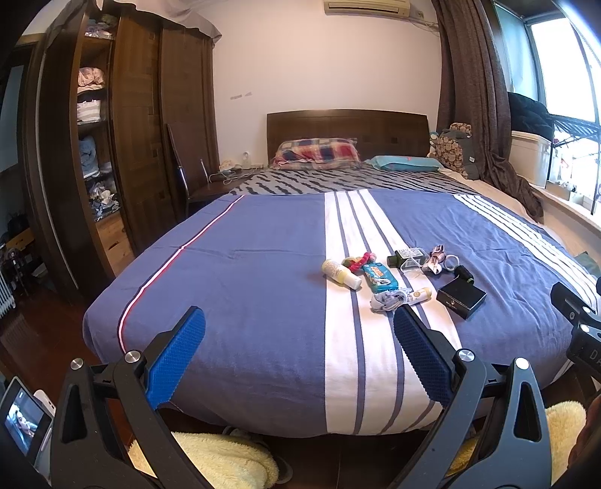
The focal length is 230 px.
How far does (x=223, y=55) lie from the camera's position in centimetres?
165.9

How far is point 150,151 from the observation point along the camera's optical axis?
4.086ft

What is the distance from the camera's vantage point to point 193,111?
1645 mm

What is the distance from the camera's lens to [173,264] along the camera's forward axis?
1.675 ft

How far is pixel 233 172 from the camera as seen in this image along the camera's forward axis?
1.961 metres

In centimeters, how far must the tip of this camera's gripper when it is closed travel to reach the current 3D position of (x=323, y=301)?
26.1

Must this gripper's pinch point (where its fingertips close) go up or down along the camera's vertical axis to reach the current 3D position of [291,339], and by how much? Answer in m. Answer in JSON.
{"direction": "down", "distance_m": 0.104}

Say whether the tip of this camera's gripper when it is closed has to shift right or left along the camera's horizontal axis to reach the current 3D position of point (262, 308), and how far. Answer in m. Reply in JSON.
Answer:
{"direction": "left", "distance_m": 0.066}

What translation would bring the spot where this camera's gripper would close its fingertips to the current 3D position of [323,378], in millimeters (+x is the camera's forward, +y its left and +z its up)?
(131, -28, -140)

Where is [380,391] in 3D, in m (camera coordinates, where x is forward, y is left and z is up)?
(0.246, -0.102, -0.193)

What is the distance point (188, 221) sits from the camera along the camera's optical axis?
2.548 ft

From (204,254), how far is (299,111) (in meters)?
1.759

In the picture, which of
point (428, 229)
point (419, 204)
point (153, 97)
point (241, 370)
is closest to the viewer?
point (241, 370)

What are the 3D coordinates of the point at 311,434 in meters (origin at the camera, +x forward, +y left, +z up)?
(0.293, -0.015, -0.323)

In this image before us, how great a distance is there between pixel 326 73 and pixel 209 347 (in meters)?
2.213

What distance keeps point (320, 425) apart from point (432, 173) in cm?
170.4

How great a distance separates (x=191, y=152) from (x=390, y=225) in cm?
167.7

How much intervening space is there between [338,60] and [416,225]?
1.882m

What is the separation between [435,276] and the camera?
40.5 centimetres

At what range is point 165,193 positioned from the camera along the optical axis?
147.1 cm

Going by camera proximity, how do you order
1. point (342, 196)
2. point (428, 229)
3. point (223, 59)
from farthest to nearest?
point (223, 59)
point (342, 196)
point (428, 229)

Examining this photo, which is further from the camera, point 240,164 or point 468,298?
point 240,164

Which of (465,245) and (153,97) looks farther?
(153,97)

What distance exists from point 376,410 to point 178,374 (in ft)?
0.953

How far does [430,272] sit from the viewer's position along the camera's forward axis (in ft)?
1.378

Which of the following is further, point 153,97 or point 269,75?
point 269,75

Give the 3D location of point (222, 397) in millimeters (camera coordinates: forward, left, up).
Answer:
(277, 119, -232)
